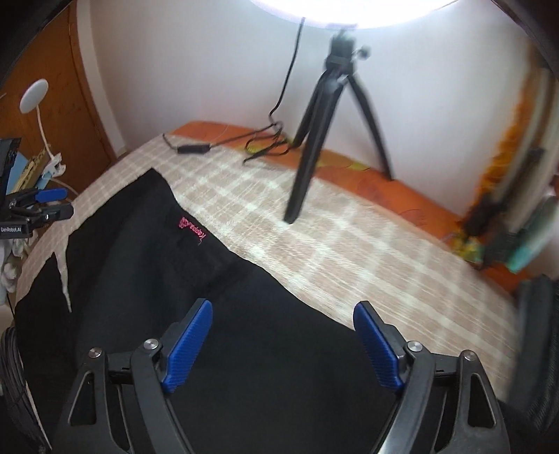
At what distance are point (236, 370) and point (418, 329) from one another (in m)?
0.157

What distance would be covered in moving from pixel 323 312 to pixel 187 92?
54.6 centimetres

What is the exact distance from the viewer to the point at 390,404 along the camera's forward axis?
0.380 feet

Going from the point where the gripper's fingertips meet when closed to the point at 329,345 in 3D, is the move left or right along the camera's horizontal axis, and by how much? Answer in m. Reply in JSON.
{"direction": "right", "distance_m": 0.036}

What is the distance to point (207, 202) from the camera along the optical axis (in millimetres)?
255

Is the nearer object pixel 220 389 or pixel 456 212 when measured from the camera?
pixel 220 389

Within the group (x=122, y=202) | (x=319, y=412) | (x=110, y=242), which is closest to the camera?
(x=319, y=412)

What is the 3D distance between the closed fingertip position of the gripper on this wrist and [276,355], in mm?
51

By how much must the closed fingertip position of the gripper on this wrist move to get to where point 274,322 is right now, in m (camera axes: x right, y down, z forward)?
(-0.007, 0.027, 0.032)

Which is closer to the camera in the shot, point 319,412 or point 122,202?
point 319,412

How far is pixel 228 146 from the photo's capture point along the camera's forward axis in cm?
33.8

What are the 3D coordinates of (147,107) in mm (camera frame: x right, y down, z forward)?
(-493, -499, 568)

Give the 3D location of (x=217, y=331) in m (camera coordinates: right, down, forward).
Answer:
(-0.051, 0.071, 0.156)

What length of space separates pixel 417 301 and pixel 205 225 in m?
0.233

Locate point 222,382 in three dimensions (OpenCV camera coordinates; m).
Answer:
(-0.043, 0.104, 0.132)

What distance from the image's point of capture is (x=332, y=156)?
0.994 ft

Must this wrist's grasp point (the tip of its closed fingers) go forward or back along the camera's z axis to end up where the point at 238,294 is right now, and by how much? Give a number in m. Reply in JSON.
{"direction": "forward", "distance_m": 0.044}

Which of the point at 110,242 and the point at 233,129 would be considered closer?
the point at 110,242

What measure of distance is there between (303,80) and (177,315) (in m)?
0.318

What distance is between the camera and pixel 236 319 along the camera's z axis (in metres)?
0.162

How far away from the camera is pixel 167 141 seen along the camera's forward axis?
0.399 metres

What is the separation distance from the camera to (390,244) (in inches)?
8.14

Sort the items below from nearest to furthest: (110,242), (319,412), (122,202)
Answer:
(319,412)
(110,242)
(122,202)

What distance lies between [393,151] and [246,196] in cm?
20.5

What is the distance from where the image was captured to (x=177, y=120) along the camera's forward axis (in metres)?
0.515

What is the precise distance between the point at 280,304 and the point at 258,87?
13.05 inches

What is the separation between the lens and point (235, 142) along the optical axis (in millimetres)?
343
